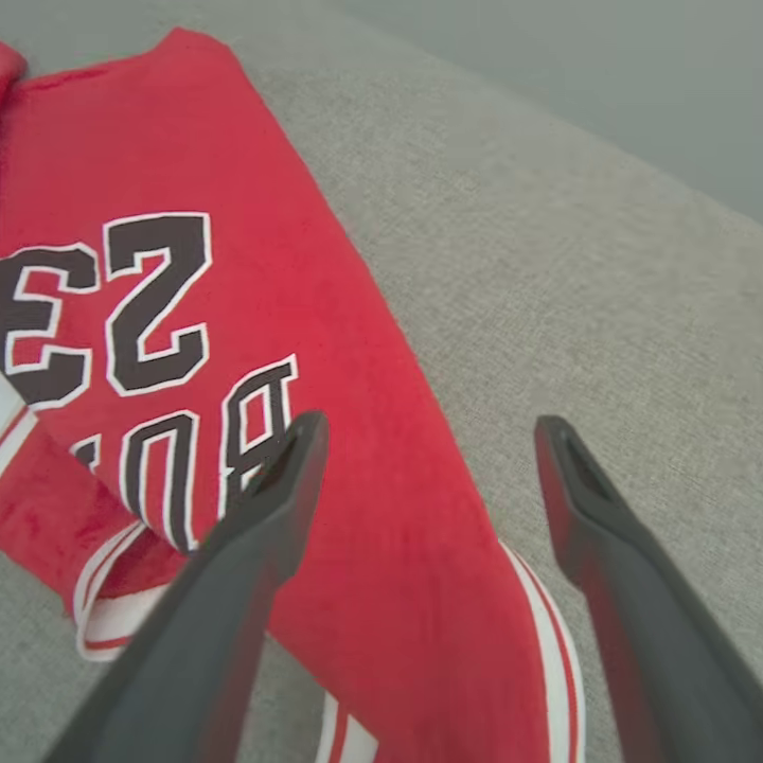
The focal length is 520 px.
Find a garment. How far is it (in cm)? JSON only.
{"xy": [160, 139], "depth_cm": 24.6}
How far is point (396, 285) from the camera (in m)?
0.240
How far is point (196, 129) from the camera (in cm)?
25.1
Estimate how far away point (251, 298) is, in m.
0.205
